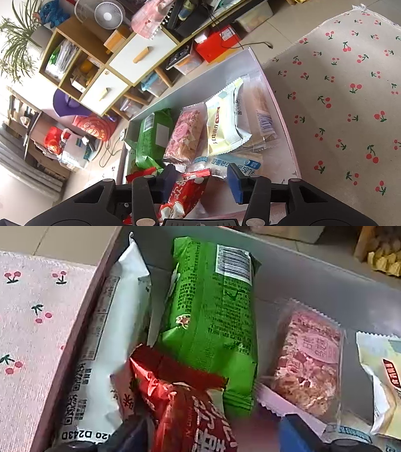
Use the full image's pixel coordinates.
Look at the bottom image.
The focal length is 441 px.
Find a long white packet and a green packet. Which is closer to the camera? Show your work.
Long white packet: pixel (111, 351), depth: about 17.6 cm
Green packet: pixel (210, 315), depth: about 20.9 cm
Comparison: 17.6 < 20.9
Closer to the camera: long white packet
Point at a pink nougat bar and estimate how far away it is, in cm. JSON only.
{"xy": [307, 364], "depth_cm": 22.4}
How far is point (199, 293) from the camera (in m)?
0.22
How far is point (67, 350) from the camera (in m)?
0.16
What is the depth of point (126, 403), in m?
0.17
